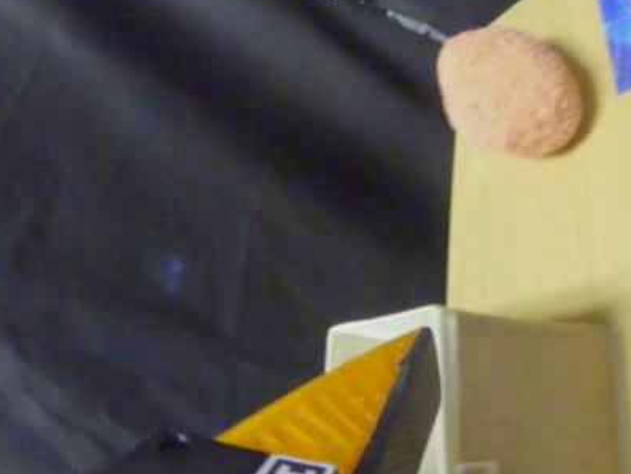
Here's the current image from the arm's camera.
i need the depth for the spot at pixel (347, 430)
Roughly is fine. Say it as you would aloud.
one hundred seven millimetres
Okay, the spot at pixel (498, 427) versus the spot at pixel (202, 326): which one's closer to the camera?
the spot at pixel (498, 427)
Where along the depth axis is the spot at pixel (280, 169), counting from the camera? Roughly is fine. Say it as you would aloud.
seven hundred forty millimetres
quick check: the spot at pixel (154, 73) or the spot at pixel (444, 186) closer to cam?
the spot at pixel (154, 73)
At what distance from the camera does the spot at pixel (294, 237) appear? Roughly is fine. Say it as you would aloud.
seven hundred twenty-nine millimetres
